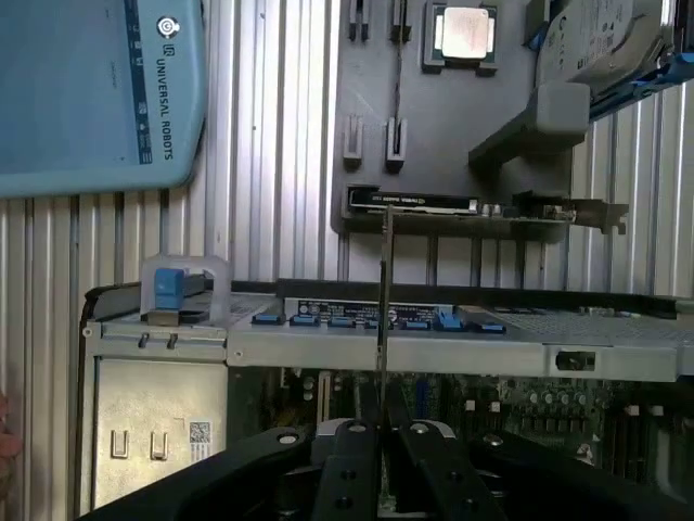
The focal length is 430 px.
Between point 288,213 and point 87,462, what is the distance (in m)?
0.235

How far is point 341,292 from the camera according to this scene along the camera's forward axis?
36.4 centimetres

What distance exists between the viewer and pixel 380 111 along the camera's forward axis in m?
0.369

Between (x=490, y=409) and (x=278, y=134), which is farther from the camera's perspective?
(x=278, y=134)

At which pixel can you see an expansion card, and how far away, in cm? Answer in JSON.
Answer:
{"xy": [477, 206], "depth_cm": 30.2}

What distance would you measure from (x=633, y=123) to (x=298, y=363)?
377 millimetres

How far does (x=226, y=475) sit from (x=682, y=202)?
45.7 cm

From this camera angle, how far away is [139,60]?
34.0 cm

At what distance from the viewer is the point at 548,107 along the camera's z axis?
23.4 centimetres

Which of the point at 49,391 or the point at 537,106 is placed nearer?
the point at 537,106

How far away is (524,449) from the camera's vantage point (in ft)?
0.316

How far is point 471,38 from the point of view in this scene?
35.5cm

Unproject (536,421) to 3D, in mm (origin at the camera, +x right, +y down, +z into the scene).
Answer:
(160, 132, 357)

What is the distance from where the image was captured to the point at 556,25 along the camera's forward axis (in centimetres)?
33.3

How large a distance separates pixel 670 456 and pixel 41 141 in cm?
58.4

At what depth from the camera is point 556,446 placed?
36.4 centimetres

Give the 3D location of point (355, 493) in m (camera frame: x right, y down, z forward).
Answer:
(0.002, 0.042, 0.077)

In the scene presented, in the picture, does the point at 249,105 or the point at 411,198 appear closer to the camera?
the point at 411,198

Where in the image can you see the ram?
(385, 293)
